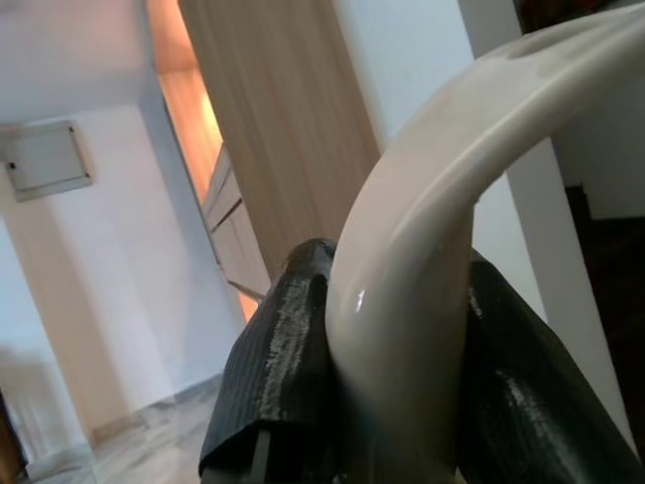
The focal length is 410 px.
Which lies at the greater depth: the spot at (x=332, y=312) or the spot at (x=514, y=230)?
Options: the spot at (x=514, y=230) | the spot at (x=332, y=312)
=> the spot at (x=514, y=230)
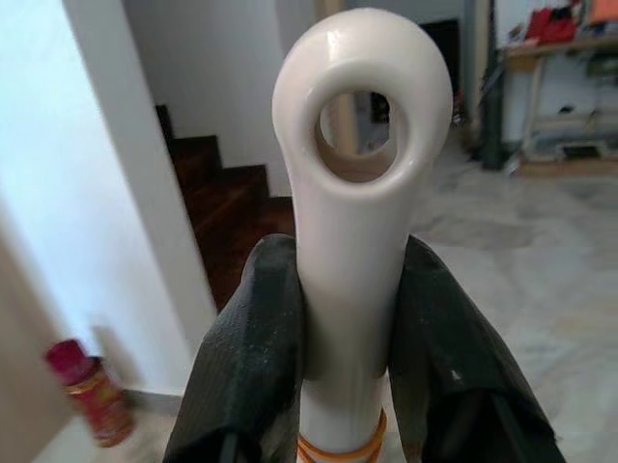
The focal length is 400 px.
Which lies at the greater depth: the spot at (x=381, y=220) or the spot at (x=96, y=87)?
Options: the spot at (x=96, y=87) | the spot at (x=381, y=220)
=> the spot at (x=96, y=87)
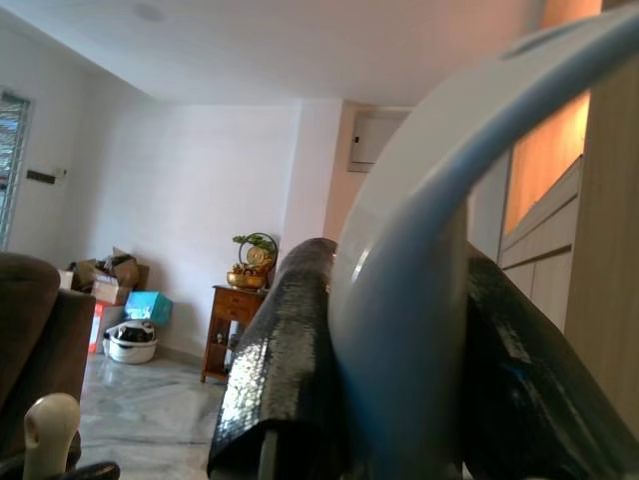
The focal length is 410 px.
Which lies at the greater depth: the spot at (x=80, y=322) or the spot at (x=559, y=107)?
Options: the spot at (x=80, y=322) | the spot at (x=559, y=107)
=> the spot at (x=80, y=322)
